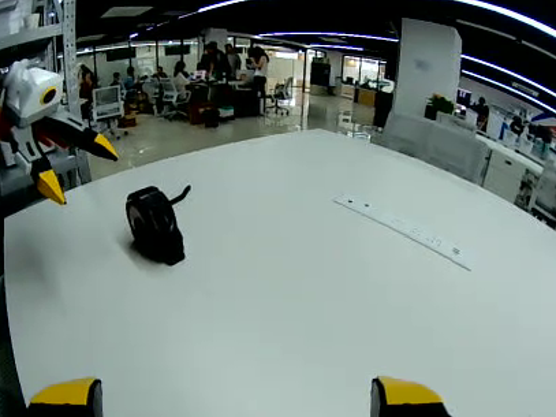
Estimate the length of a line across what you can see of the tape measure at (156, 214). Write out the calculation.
Actual size ≈ 9.1 cm
Edges: (152, 257), (159, 189)
Size in pixels = √((159 − 152)² + (257 − 189)²) = 68 px
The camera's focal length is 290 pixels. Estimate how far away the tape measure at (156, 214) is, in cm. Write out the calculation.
Depth = focal length × actual size ÷ size in pixels = 290 × 9.1 ÷ 68 = 38.8 cm
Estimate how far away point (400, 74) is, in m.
3.867
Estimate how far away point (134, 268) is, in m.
0.370
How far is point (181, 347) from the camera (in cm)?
27.0
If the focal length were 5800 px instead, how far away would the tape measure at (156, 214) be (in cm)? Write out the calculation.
Depth = focal length × actual size ÷ size in pixels = 5800 × 9.1 ÷ 68 = 776.2 cm
